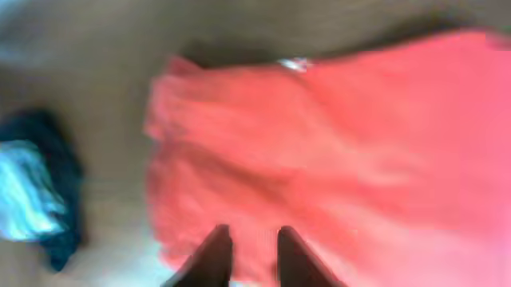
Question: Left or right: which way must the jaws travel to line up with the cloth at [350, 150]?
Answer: right

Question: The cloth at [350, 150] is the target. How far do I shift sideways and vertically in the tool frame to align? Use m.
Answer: 0.083 m to the right / 0.028 m down

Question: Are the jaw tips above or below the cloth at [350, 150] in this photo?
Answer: below

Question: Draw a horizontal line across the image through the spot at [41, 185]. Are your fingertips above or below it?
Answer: below

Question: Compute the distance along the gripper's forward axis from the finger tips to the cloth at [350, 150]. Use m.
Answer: about 0.129 m

